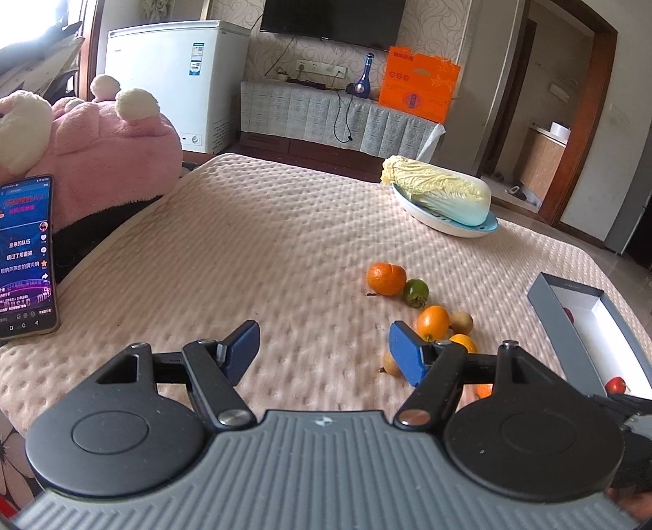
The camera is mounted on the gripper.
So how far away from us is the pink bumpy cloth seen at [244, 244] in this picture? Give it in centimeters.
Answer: About 32.7 cm.
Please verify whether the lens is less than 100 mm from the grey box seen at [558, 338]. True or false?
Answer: false
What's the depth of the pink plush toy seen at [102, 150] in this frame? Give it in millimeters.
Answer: Roughly 256 mm from the viewpoint.
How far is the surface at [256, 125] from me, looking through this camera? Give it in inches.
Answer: Looks like 67.1 in.
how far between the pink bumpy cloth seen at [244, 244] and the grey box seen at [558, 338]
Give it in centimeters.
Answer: It comes to 38.5 cm.
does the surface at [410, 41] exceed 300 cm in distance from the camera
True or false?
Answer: false
